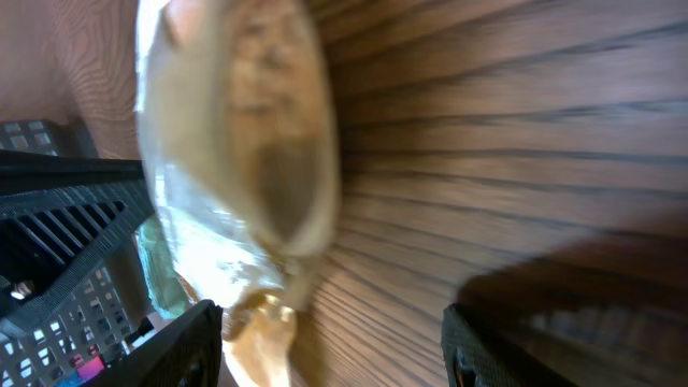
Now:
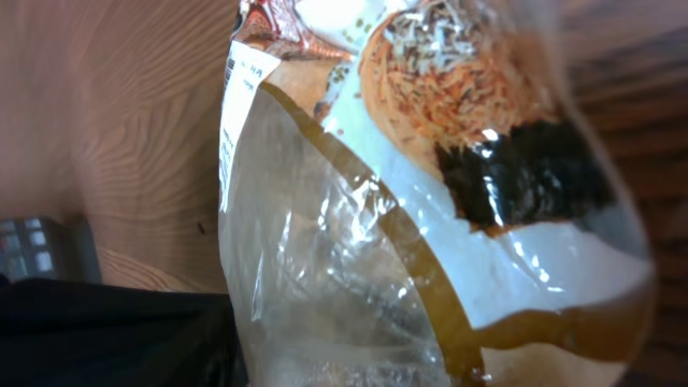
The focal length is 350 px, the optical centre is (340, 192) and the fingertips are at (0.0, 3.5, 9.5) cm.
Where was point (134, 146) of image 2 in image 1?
[97, 52]
